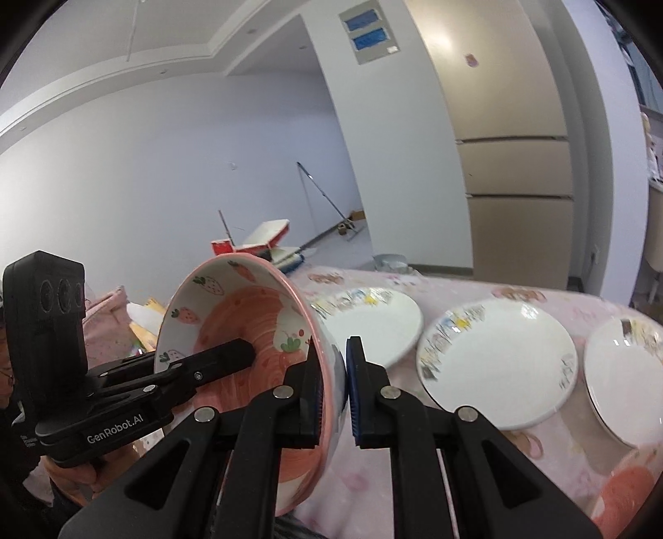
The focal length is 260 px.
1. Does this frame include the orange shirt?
No
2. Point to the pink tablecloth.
<483, 447>
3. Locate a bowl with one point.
<231, 315>
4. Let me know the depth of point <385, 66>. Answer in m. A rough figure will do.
1.2m
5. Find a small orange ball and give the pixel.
Not in frame
